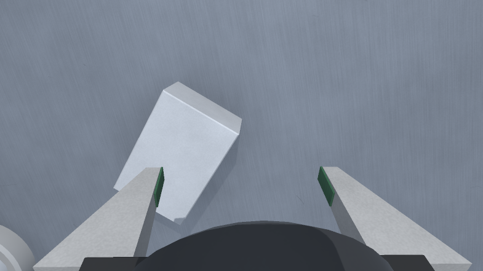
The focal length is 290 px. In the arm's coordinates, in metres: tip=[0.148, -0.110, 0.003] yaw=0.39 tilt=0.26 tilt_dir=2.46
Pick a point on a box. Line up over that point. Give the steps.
Box: at (182, 147)
Spot straight below the gripper: (248, 114)
Offset right in the image ≈ -0.044 m
Offset up in the image ≈ -0.015 m
Image right, in the arm's axes = (cos(yaw), sin(yaw)) = (cos(0.39), sin(0.39)) = (0.925, 0.380)
Image up, in the arm's axes = (-sin(yaw), cos(yaw)) = (-0.380, 0.925)
Move = offset right × image right + offset up × image up = -0.044 × (0.925, 0.380) + (-0.015) × (-0.380, 0.925) = (-0.035, -0.031) m
Goal = tip + move = (0.148, -0.110) + (-0.035, -0.031) = (0.113, -0.141) m
Length of the move = √((-0.035)² + (-0.031)²) = 0.047 m
Lined up already (within 0.02 m)? 0.047 ≥ 0.02, so no
